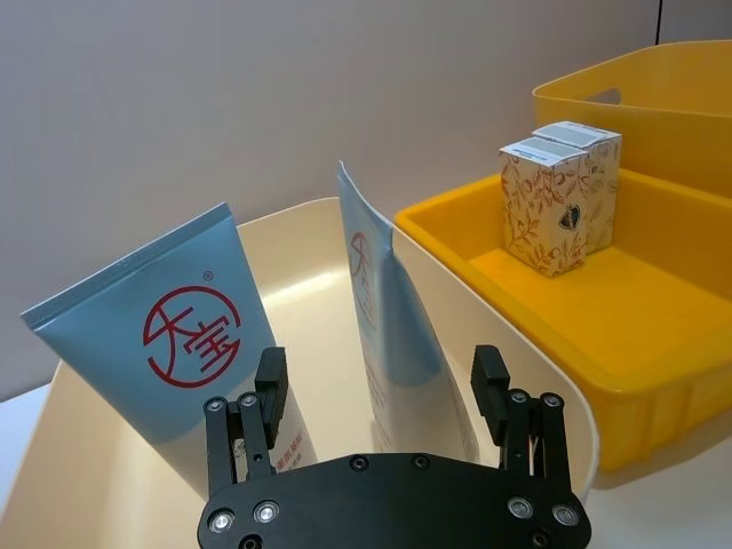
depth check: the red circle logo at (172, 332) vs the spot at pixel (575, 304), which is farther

The spot at pixel (575, 304).

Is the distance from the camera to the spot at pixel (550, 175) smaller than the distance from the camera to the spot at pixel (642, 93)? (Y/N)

Y.

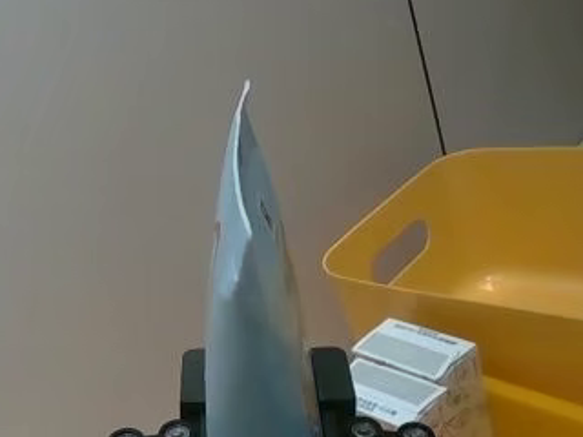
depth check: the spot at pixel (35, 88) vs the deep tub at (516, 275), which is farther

The deep tub at (516, 275).

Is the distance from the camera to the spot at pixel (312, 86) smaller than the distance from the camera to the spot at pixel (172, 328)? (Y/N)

N.

